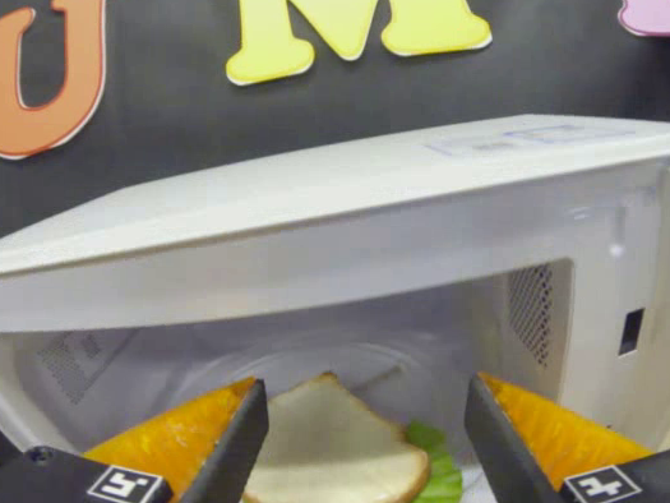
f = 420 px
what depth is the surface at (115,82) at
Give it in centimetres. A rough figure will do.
47 centimetres

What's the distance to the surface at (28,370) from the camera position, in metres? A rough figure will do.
0.17 metres

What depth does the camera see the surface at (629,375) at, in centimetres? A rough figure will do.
15 centimetres

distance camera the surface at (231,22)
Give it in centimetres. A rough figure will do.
46 centimetres

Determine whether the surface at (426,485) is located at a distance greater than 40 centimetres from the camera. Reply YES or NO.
NO

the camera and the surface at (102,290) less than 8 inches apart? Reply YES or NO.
YES

